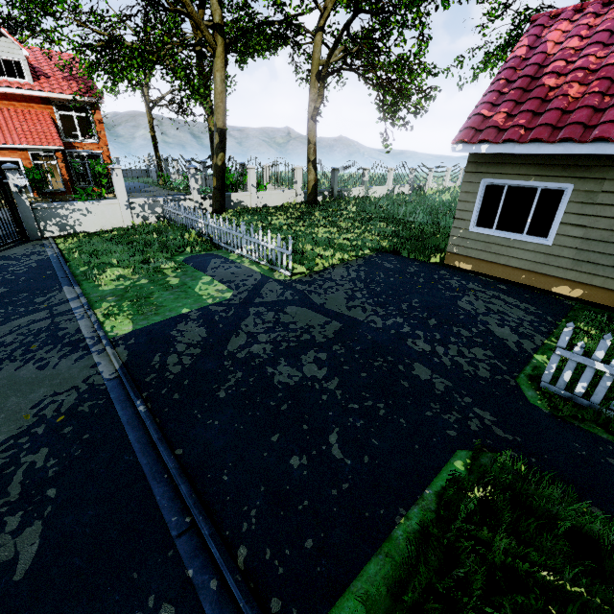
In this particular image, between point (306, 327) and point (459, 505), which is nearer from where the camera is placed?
point (459, 505)

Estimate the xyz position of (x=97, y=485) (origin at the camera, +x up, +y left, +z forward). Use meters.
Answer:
(-1.86, 2.18, 3.19)

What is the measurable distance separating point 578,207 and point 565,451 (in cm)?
610

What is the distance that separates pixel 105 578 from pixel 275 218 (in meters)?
14.1

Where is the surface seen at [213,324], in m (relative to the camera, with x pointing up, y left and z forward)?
(-0.35, 1.84, 6.05)

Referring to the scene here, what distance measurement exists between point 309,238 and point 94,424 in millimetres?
8551

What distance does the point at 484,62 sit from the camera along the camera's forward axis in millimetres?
25859

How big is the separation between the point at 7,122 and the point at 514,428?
2860 cm

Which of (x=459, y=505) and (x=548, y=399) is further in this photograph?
(x=548, y=399)

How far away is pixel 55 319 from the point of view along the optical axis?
6.27m

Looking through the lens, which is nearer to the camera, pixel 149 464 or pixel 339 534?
pixel 339 534

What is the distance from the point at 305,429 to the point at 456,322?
13.1ft

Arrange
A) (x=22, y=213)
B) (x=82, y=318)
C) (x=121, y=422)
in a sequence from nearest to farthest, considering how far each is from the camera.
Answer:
1. (x=121, y=422)
2. (x=82, y=318)
3. (x=22, y=213)

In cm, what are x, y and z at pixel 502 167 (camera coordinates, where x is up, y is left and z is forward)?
(357, -499, 784)

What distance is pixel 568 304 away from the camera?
6934 millimetres

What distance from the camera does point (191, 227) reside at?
1255 centimetres

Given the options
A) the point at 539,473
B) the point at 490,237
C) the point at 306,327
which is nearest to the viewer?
the point at 539,473

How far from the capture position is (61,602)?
2354 millimetres

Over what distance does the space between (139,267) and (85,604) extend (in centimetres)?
822

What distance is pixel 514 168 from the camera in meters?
7.66

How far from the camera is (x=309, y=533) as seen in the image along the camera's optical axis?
2.79m

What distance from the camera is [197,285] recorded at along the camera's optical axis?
7.82m

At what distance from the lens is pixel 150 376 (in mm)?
4738
